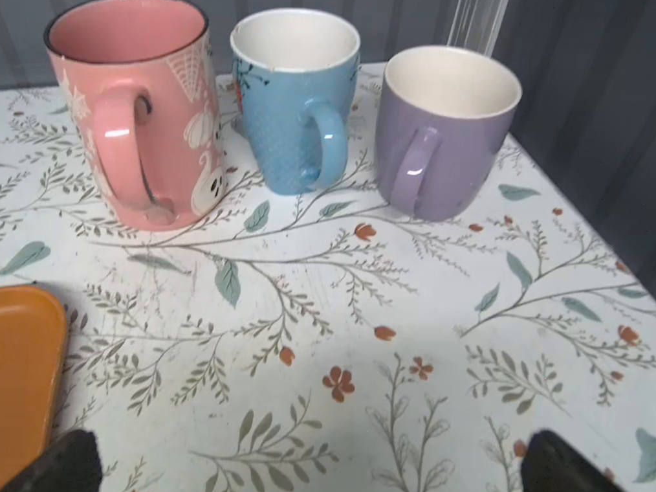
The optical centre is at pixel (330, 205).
Q: Measured from the camera, what are the coordinates of the blue mug along x right, y forward, z up? Please use m.
A: (-0.013, 0.315, 0.105)
